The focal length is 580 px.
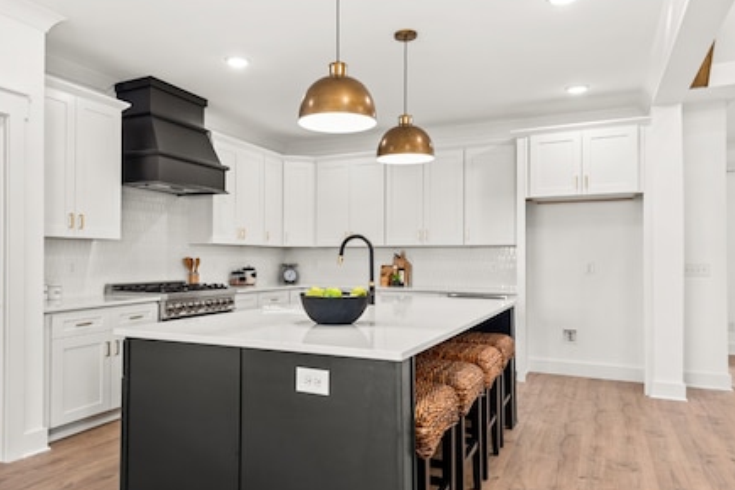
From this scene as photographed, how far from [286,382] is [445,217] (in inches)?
172

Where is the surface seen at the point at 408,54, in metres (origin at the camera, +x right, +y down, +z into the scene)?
(0.30, -1.43, 4.40)

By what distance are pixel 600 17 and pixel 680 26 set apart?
2.37ft

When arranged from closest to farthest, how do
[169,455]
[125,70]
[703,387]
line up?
[169,455] < [125,70] < [703,387]

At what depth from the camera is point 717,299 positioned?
5.40m

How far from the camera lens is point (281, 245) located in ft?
21.5

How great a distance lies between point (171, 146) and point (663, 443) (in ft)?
13.7

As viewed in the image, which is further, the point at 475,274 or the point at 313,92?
the point at 475,274

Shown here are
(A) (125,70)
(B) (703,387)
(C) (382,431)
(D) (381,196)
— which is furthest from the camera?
(D) (381,196)

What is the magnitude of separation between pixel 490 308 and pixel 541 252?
9.63ft

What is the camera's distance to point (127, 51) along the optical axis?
4.18m

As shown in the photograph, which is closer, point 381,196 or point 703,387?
point 703,387

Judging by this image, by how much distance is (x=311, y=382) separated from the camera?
6.61 feet

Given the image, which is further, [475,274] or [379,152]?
[475,274]

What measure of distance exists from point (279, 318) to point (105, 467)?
145 centimetres

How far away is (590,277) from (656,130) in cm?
157

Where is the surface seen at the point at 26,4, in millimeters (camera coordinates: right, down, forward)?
(-2028, -1428, 3330)

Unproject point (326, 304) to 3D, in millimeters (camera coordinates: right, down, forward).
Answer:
(-181, 262, 2505)

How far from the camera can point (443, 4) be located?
3.56 m

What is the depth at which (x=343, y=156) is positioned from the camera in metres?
6.62

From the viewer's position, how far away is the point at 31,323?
3.37 metres

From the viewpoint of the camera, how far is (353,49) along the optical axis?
428cm

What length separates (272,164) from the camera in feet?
21.1
